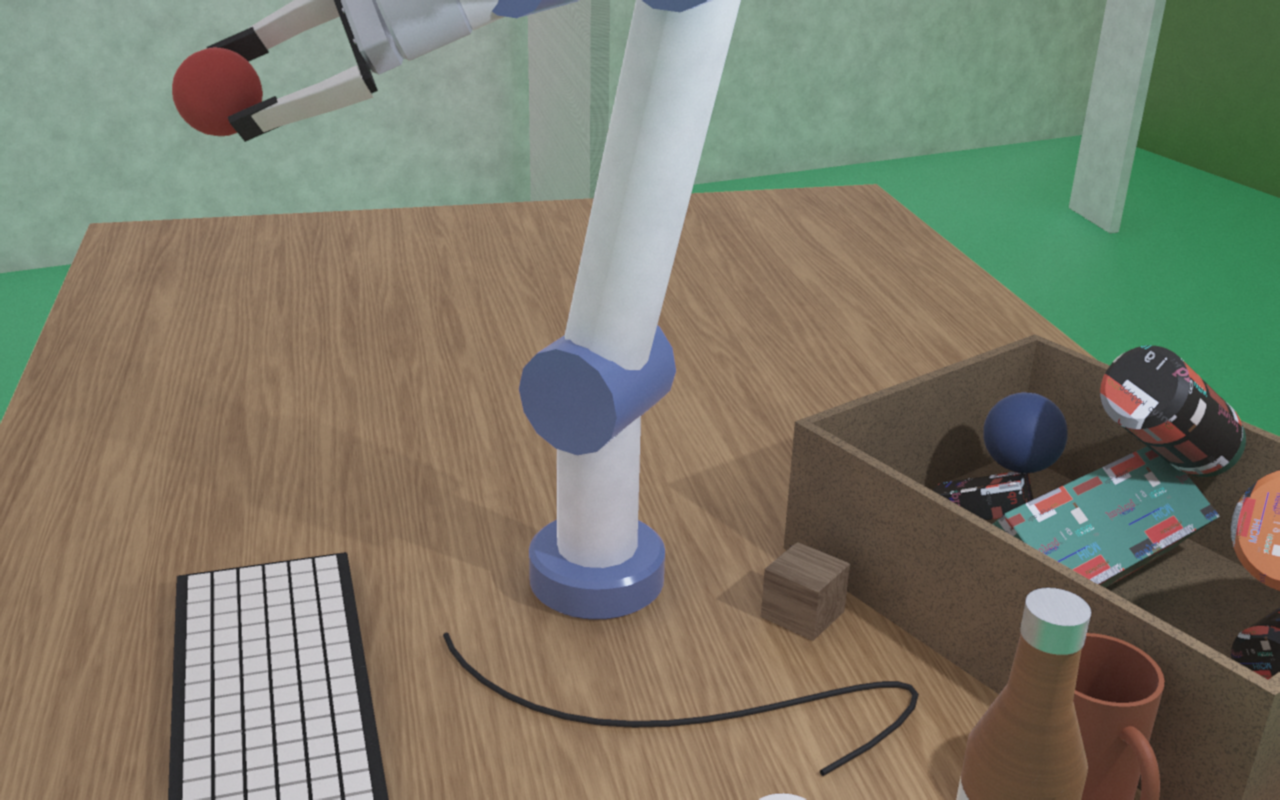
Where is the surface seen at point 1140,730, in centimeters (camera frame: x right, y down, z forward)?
(29.4, 19.4, 75.3)

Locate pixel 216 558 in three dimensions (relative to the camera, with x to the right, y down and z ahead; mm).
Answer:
(-342, 128, 1036)

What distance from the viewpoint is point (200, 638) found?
0.92 metres

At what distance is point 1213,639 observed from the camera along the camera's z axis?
96.7cm

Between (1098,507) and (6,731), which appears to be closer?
(6,731)

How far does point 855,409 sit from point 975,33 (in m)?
3.53

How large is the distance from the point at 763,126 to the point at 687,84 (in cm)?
331.7

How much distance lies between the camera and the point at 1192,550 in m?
1.07

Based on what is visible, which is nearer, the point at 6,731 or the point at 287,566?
the point at 6,731

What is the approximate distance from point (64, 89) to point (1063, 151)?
314.4 centimetres

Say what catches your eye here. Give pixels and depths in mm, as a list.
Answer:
- box [989, 493]: 1005 mm

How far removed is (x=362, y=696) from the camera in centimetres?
87.1

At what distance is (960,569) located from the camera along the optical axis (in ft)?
2.98

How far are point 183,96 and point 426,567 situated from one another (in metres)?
0.41

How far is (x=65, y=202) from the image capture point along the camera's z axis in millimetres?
3213

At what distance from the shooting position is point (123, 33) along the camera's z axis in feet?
10.20

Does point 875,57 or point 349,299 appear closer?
point 349,299

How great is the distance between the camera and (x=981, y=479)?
1.07 metres
